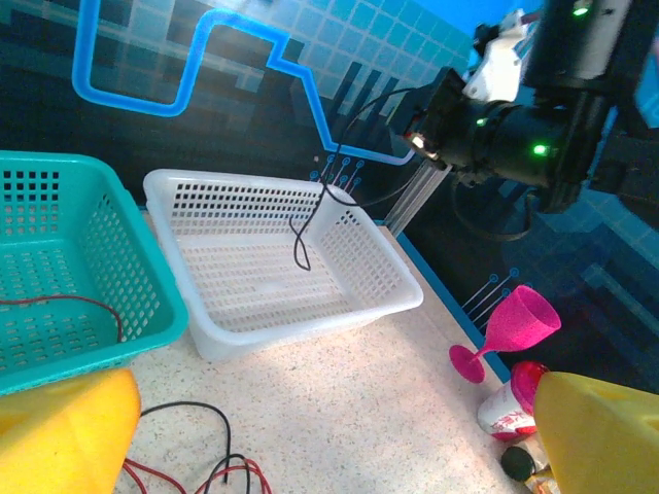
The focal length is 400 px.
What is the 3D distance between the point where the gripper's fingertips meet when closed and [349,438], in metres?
0.435

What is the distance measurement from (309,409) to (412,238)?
553 mm

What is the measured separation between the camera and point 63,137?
48.5cm

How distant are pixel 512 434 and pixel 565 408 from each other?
59.2 cm

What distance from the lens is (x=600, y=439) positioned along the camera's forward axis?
72 mm

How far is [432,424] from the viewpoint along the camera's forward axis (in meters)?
0.558

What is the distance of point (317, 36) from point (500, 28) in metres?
0.287

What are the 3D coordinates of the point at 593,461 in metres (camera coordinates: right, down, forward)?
(0.049, 0.040, 0.074)

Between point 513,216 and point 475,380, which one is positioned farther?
point 513,216

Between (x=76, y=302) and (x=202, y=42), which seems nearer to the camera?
(x=76, y=302)

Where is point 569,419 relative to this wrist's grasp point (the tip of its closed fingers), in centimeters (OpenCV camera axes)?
(4.8, 0.1, -1.2)

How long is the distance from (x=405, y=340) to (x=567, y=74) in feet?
1.606

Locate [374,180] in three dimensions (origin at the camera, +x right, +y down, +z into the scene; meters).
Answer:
(0.093, -0.137, 0.833)

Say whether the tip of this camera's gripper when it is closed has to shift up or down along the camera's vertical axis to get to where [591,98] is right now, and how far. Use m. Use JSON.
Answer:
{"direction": "up", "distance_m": 0.127}

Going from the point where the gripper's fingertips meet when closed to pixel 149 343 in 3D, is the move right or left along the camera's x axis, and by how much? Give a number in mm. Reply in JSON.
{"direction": "left", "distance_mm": 150}

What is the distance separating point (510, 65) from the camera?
13.43 inches

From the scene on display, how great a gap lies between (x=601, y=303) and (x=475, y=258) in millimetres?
236

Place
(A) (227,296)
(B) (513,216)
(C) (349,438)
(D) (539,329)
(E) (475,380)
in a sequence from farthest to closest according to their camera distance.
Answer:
(B) (513,216)
(E) (475,380)
(D) (539,329)
(A) (227,296)
(C) (349,438)

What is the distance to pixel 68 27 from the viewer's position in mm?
411

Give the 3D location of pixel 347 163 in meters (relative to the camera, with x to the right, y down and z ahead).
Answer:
(0.034, -0.158, 0.760)

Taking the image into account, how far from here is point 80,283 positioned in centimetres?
44.9

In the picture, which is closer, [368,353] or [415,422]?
[415,422]

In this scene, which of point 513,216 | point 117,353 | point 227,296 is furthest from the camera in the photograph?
point 513,216

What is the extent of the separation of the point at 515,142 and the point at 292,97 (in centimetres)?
39.8

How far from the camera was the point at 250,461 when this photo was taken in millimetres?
400

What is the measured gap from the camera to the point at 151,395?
40.5 cm

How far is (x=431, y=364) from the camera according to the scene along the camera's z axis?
2.130 ft
